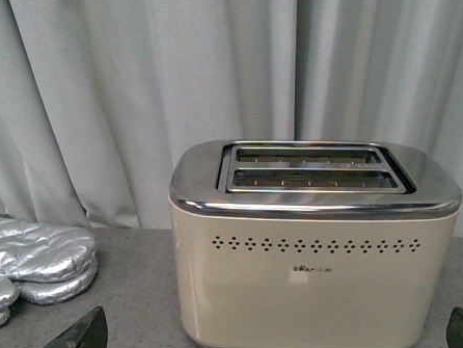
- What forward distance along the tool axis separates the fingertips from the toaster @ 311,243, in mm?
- 206 mm
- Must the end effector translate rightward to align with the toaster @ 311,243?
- yes
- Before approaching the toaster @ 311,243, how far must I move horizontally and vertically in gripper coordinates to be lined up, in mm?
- right 53 mm, then down 111 mm
